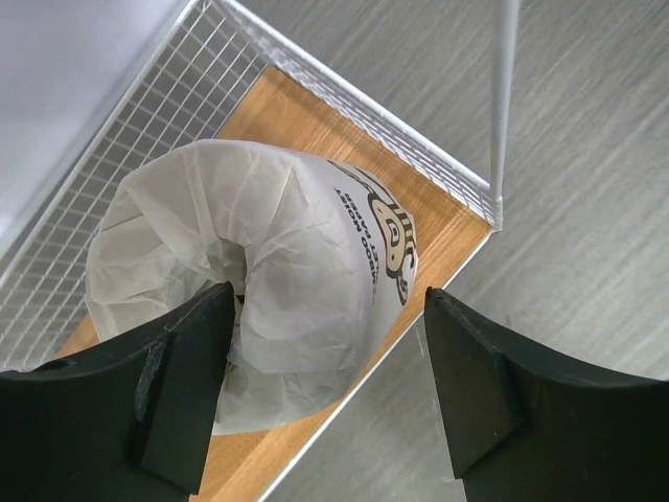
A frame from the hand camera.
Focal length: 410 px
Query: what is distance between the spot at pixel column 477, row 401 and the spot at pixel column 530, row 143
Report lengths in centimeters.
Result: 18.1 centimeters
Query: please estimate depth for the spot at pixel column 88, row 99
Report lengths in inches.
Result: 14.3 inches
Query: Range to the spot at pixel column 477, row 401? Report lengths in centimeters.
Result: 9.6 centimeters
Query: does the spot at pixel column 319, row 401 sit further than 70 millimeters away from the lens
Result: yep
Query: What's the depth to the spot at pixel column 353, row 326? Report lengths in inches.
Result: 4.7 inches
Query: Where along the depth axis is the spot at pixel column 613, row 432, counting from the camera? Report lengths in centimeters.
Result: 5.2 centimeters
